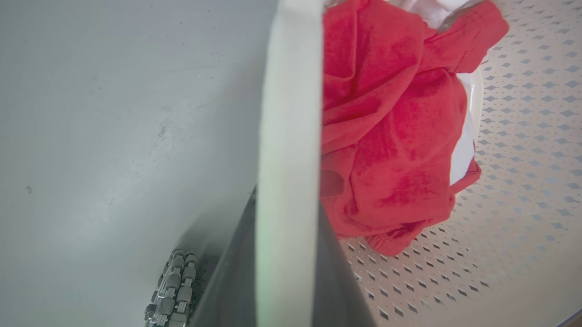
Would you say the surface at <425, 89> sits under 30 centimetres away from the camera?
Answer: Yes
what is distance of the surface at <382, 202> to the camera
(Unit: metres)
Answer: Somewhere near 0.191 metres.
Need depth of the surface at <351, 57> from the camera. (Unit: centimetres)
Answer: The surface at <351, 57> sits about 16.6 centimetres away.
